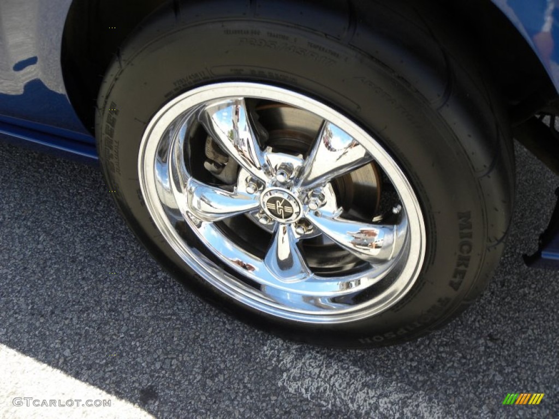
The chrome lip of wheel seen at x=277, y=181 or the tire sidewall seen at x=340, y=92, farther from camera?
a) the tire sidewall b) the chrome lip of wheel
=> b
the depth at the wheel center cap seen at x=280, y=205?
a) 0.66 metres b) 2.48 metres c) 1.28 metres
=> c
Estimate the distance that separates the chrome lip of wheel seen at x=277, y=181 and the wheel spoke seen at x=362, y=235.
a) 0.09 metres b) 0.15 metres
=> b
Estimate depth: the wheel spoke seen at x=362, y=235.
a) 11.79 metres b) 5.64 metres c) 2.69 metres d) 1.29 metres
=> d
